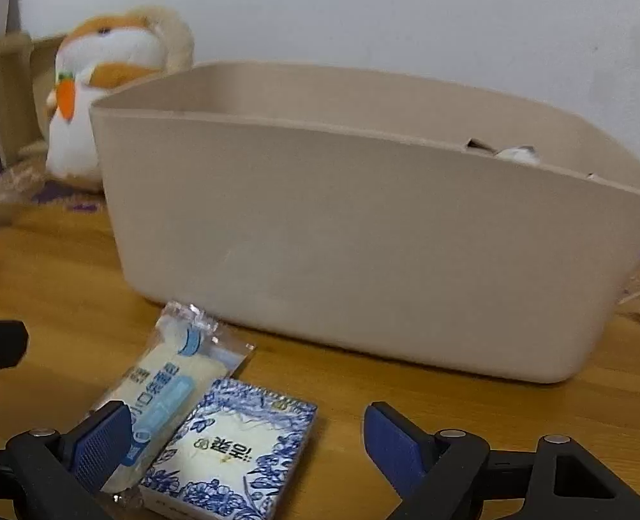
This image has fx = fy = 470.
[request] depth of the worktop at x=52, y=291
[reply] 28 centimetres
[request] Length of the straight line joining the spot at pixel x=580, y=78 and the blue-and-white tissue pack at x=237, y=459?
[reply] 48 centimetres
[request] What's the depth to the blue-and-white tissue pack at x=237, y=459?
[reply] 16 centimetres
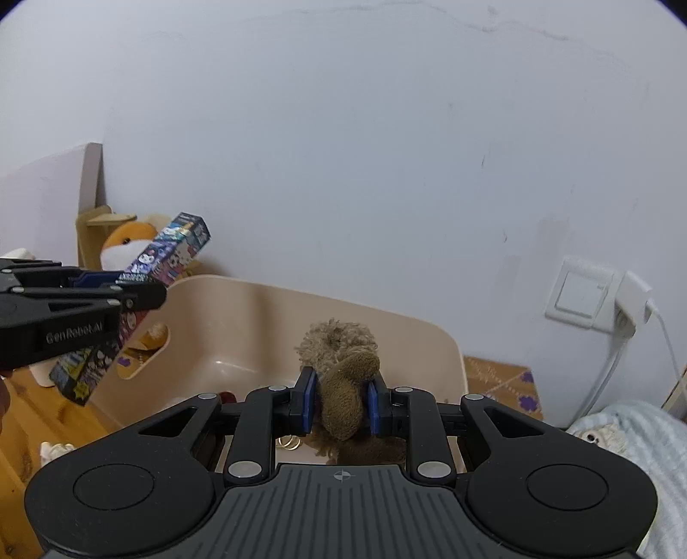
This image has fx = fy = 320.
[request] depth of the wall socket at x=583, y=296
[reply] 35 centimetres
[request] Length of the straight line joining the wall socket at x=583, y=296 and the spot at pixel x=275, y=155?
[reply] 46 centimetres
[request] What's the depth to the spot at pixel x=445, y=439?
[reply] 7 centimetres
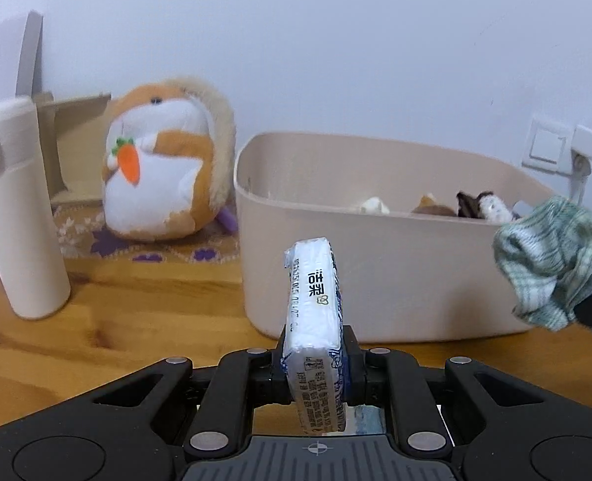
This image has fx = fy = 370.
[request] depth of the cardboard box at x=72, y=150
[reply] 46 centimetres
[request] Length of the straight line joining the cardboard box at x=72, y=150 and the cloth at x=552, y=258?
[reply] 56 centimetres
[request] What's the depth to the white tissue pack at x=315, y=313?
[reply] 10 centimetres
